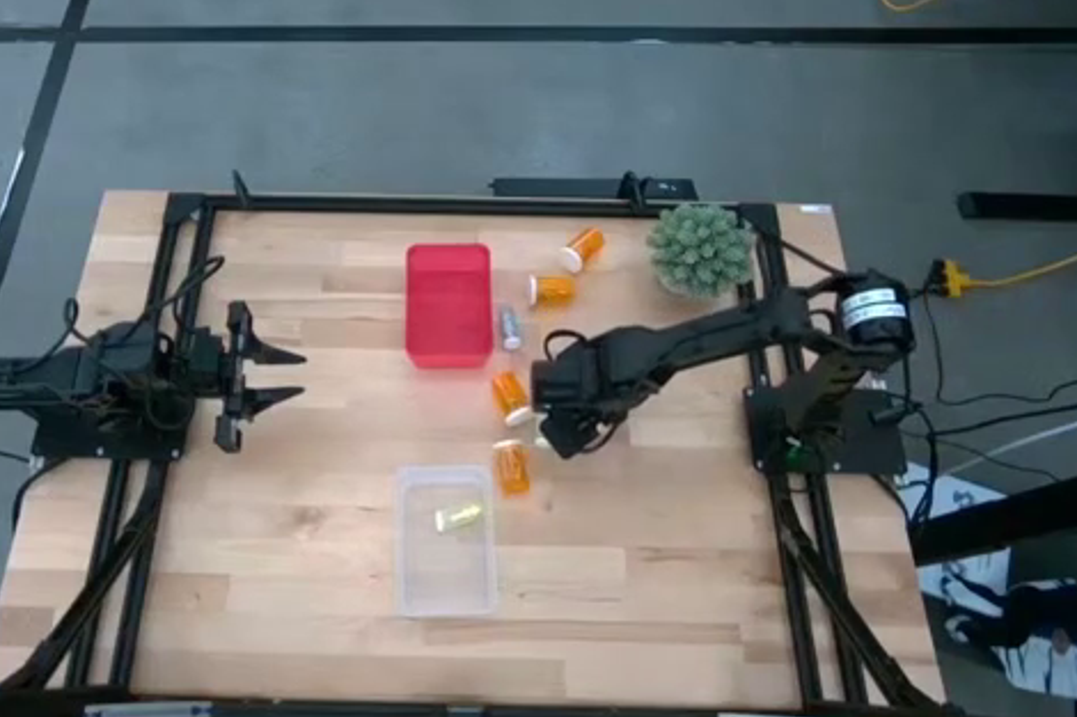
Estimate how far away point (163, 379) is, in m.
0.865
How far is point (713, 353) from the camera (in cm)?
75.4
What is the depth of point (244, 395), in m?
0.859
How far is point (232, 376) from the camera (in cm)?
87.9
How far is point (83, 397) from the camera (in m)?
0.857
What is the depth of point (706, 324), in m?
0.751
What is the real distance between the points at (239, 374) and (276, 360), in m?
0.047
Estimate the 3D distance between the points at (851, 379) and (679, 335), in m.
0.207
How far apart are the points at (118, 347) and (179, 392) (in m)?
0.102
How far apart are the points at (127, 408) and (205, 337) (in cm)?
17.5
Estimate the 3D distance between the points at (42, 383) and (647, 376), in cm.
70.3
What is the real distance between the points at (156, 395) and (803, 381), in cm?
79.0
